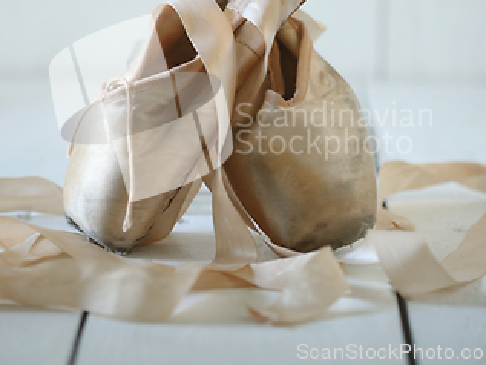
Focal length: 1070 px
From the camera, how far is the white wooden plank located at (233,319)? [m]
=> approx. 0.496 meters
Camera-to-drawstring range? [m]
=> approx. 0.546 meters
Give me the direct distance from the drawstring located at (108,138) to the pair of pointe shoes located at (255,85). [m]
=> approx. 0.080 meters
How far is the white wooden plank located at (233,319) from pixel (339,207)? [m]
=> approx. 0.089 meters
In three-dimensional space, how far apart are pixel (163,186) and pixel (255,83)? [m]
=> approx. 0.071 meters
